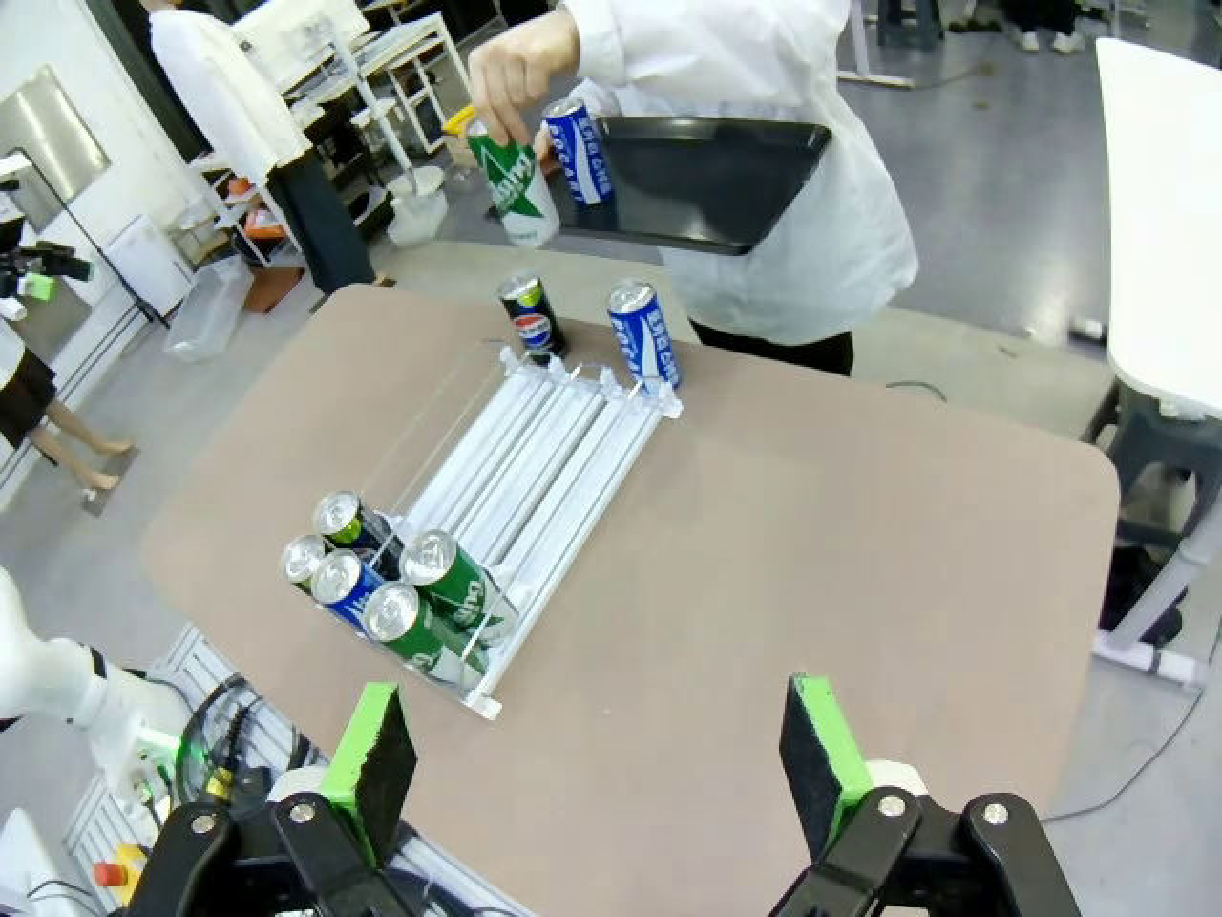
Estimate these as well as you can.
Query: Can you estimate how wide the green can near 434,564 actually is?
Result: Probably around 5.1 centimeters.
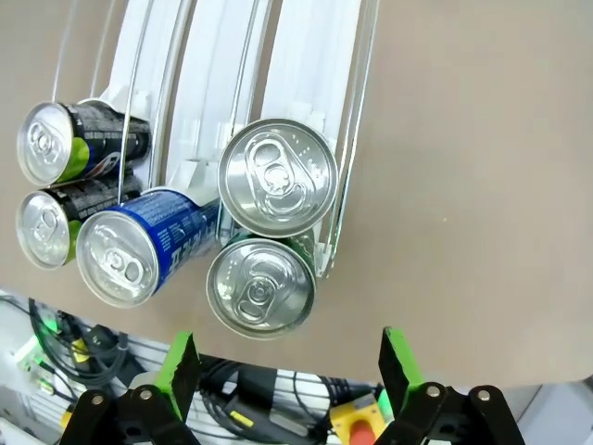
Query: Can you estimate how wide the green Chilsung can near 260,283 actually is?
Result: Probably around 5.0 centimeters.
